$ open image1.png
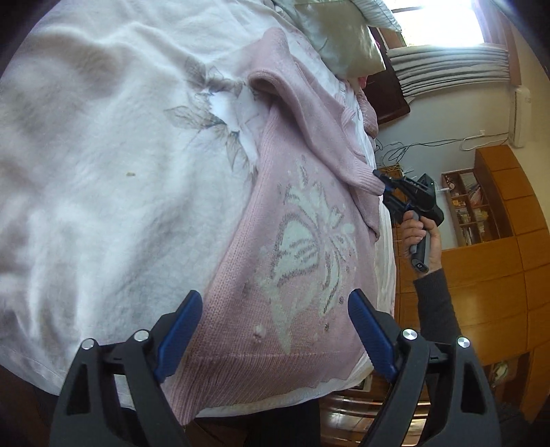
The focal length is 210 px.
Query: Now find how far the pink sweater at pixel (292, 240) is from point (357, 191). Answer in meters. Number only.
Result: 0.285
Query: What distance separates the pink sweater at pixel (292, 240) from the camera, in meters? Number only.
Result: 0.211
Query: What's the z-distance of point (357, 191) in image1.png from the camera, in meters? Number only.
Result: 0.425
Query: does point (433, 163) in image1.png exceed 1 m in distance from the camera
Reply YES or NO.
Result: YES
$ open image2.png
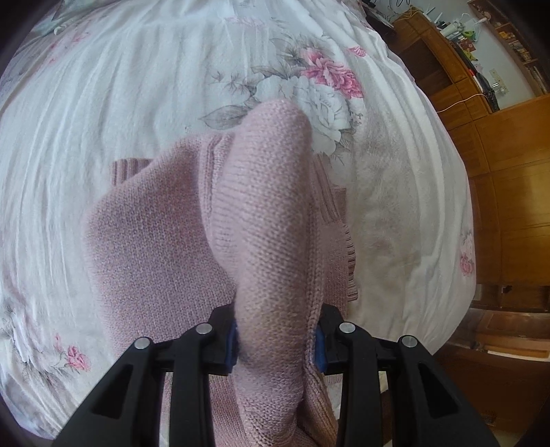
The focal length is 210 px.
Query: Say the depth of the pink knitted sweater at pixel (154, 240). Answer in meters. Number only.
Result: 0.121
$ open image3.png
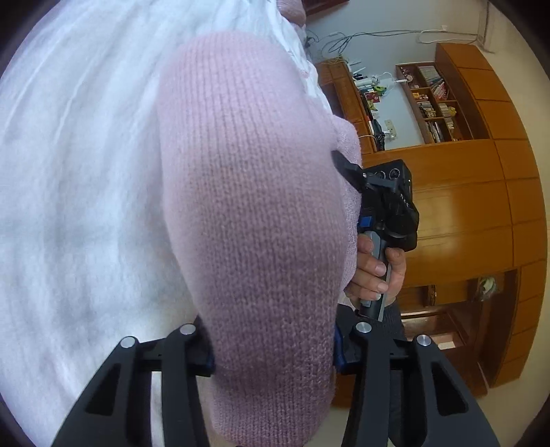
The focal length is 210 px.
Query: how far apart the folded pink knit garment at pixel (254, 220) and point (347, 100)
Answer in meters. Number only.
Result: 2.088
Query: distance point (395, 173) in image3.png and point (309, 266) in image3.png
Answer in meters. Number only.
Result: 0.263
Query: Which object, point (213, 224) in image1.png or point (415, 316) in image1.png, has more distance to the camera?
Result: point (415, 316) in image1.png
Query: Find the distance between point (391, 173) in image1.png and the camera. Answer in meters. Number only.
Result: 2.230
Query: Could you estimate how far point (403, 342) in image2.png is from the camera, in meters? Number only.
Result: 0.062
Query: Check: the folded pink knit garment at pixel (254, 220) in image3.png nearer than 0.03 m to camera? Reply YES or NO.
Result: NO
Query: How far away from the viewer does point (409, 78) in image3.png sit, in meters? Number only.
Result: 1.544
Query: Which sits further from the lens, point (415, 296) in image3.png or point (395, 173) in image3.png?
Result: point (415, 296) in image3.png
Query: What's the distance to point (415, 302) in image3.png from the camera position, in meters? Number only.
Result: 1.564
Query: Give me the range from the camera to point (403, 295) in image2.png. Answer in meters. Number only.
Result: 0.289
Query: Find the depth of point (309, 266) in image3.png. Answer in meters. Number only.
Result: 0.078
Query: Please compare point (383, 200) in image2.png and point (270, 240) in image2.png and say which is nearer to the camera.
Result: point (270, 240) in image2.png
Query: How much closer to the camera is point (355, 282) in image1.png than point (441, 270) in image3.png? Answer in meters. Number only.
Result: 0.924
